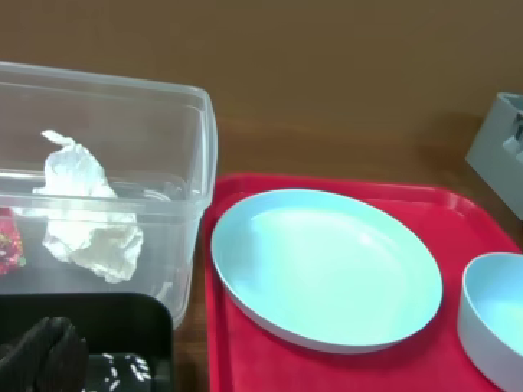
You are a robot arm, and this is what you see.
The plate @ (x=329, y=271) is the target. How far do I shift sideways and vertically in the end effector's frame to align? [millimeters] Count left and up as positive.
(-16, -166)
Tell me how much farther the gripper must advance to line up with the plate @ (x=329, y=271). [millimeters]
239
